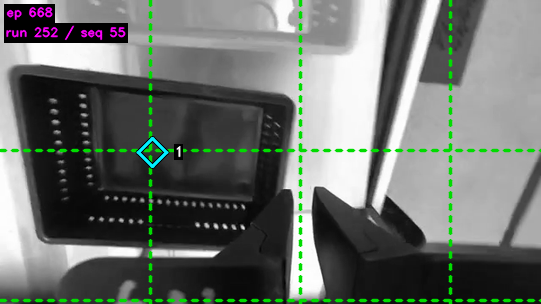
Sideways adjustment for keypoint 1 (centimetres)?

Left: 12.7 centimeters

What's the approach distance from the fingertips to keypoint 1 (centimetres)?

Roughly 14.9 centimeters

